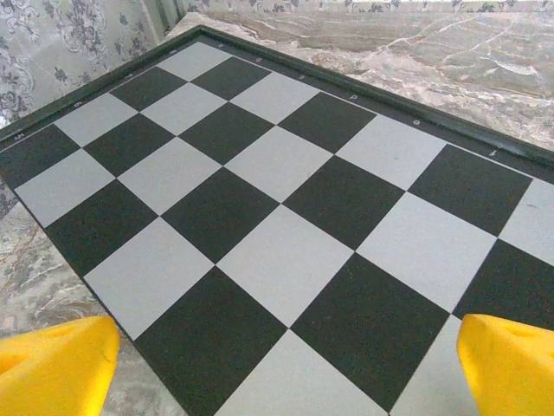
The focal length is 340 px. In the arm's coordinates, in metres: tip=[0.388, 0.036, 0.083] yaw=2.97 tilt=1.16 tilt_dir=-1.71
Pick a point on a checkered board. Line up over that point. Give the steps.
Checkered board: pixel (291, 247)
Where the gripper would land: (291, 364)
Gap right in the picture ≈ 0.000 m
Gap up in the picture ≈ 0.045 m
Picture right, in the arm's axes = (cos(yaw), sin(yaw)) = (cos(2.97), sin(2.97)) = (-0.985, 0.171)
Picture up, in the arm's axes = (-sin(yaw), cos(yaw)) = (-0.171, -0.985)
Move = gap right * picture right + gap up * picture up = 0.000 * (-0.985, 0.171) + 0.045 * (-0.171, -0.985) = (-0.008, -0.044) m
New position = tip + move = (0.388, 0.036) + (-0.008, -0.044) = (0.380, -0.008) m
Length of the move = sqrt((-0.008)^2 + (-0.044)^2) = 0.045 m
Lined up to begin with (within 0.02 m)? 0.045 >= 0.02, so no
